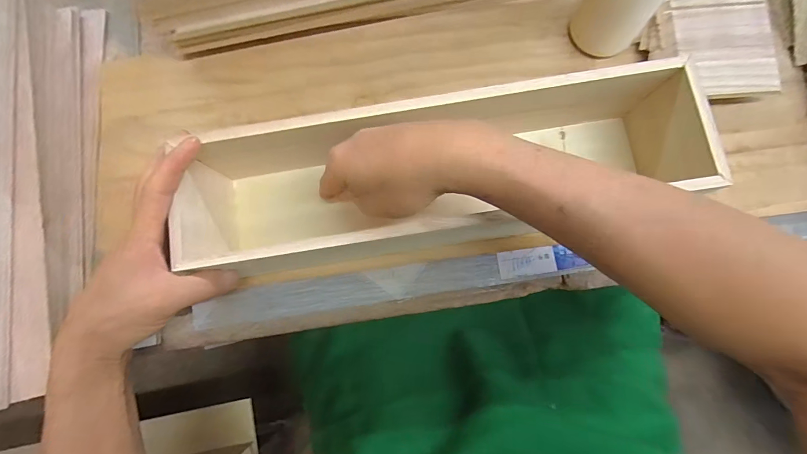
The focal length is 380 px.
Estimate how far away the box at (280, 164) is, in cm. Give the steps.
Edges: (169, 217), (719, 132)
Physical span ≈ 45.6 cm
Span in the image = √((719 − 169)² + (217 − 132)²) = 557 px
Depth = focal length × physical span ÷ span in the image = 380 × 45.6 ÷ 557 = 31.1 cm
